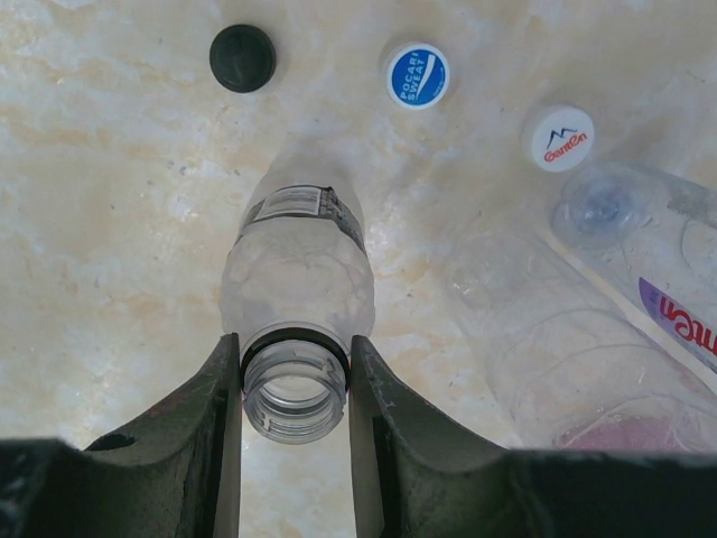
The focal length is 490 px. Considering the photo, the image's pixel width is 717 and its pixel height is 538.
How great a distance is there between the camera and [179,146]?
0.240 m

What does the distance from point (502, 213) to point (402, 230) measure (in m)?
0.055

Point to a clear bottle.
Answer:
(298, 275)

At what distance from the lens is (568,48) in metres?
0.240

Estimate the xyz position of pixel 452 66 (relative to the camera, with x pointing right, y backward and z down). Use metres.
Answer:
(0.044, -0.238, -0.097)

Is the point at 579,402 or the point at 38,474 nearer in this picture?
the point at 38,474

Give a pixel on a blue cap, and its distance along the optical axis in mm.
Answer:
(418,74), 224 mm

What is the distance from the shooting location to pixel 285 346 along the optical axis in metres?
0.124

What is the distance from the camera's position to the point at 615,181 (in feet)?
0.887

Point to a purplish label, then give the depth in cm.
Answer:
(707, 336), 17.0 cm

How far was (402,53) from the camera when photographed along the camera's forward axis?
0.720ft

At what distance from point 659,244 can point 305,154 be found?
0.532ft

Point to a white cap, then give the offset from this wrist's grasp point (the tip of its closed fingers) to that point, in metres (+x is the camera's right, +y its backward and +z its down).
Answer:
(559, 137), offset (0.115, -0.097, -0.085)

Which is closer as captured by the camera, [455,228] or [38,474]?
[38,474]

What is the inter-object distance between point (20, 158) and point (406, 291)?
22.1 centimetres

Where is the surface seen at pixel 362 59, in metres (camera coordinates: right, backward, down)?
(0.001, -0.232, -0.100)

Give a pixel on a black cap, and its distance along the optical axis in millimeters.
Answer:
(242,57), 215 millimeters

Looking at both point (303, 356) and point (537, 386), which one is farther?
point (537, 386)

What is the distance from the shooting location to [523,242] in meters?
0.282

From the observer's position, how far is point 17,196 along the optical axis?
0.796ft

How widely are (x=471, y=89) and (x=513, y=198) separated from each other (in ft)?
0.209

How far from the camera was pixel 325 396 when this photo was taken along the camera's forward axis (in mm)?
126
